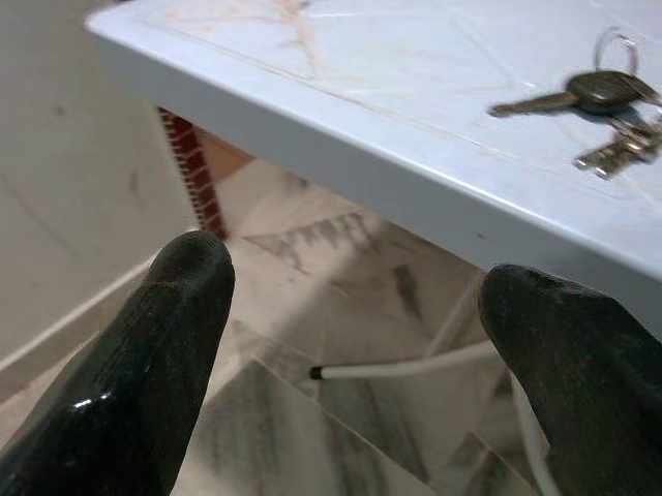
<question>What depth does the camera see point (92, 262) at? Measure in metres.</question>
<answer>Point (92, 262) sits about 0.853 m away.</answer>
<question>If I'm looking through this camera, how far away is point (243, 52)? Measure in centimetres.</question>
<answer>Looks like 27.8 cm.</answer>
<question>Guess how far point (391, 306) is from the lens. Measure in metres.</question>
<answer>It's roughly 0.958 m from the lens.</answer>
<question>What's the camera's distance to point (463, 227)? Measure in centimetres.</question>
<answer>Point (463, 227) sits about 19.5 cm away.</answer>
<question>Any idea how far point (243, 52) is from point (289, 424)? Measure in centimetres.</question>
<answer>73.3 cm or so.</answer>
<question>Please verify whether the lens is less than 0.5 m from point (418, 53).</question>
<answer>Yep</answer>
